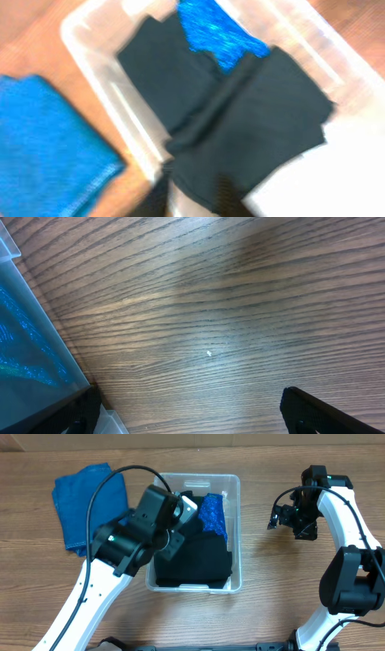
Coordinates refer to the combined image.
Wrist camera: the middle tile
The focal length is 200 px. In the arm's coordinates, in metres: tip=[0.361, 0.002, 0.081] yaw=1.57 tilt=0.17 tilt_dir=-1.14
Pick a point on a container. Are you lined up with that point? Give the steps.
Container: pixel (30, 338)
Going straight down, the gripper lands at: (207, 315)
Gap right in the picture ≈ -0.186 m
Gap up in the picture ≈ -0.036 m
Picture right, in the arm's axes = (cos(yaw), sin(yaw)) = (cos(1.57), sin(1.57)) = (0.001, 1.000)
Picture up, in the arm's axes = (-sin(yaw), cos(yaw)) = (-1.000, 0.001)
Move = gap right × picture right + gap up × picture up = -0.186 × (0.001, 1.000) + (-0.036) × (-1.000, 0.001) = (0.036, -0.186) m
Target = tip + move = (0.361, 0.002) + (0.036, -0.186) = (0.397, -0.184) m
Length of the move = √(0.036² + (-0.186)²) = 0.189 m
Lined up (within 0.02 m)? 0.189 ≥ 0.02, so no
